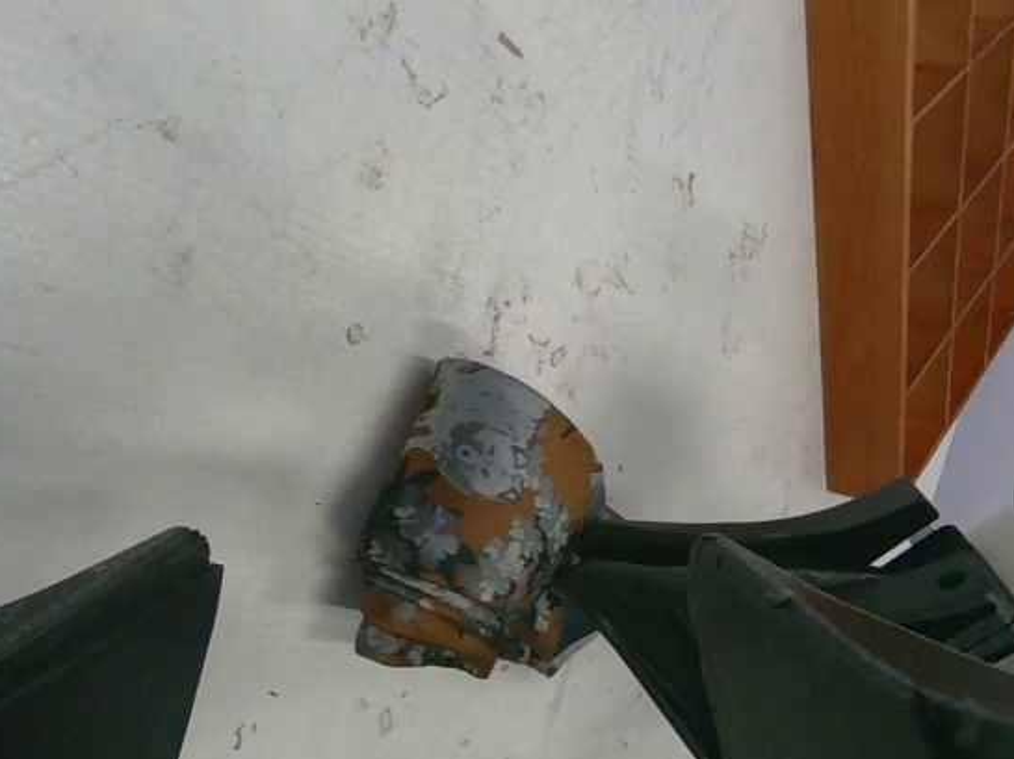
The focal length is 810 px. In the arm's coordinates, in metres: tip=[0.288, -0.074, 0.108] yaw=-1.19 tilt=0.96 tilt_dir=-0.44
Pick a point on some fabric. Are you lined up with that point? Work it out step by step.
Fabric: pixel (493, 496)
Spot straight below the gripper: (190, 442)
Gap right in the image ≈ 0.069 m
Gap up in the image ≈ -0.020 m
Image right, in the arm's axes = (cos(yaw), sin(yaw)) = (cos(-1.19), sin(-1.19)) = (0.372, -0.928)
Image up, in the arm's axes = (-sin(yaw), cos(yaw)) = (0.928, 0.372)
Move = gap right × image right + gap up × image up = 0.069 × (0.372, -0.928) + (-0.020) × (0.928, 0.372) = (0.007, -0.071) m
Target = tip + move = (0.288, -0.074) + (0.007, -0.071) = (0.295, -0.145) m
Length of the move = √(0.007² + (-0.071)²) = 0.071 m
Lined up (within 0.02 m)? 0.071 ≥ 0.02, so no
